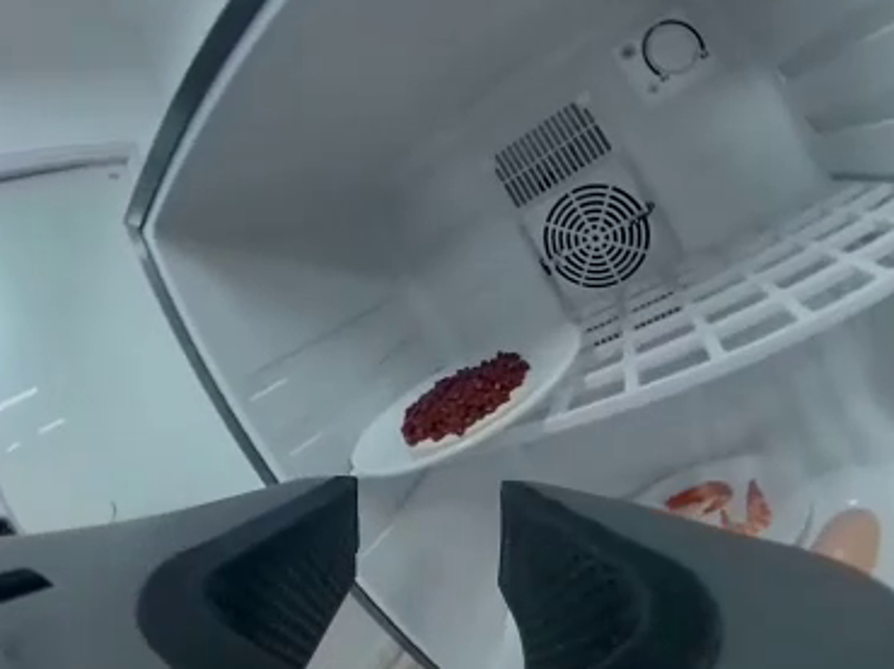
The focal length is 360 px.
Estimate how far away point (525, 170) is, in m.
0.28
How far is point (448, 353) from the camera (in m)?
0.35
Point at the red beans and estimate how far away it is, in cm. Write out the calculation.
Pixel: (467, 397)
Opposite edges: (404, 440), (523, 357)
Size in pixels = √((523 - 404)² + (440 - 357)²) = 145 px
Actual size ≈ 8.5 cm
Depth = focal length · actual size / size in pixels = 360 · 8.5 / 145 = 21.1 cm
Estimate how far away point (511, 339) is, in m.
0.33
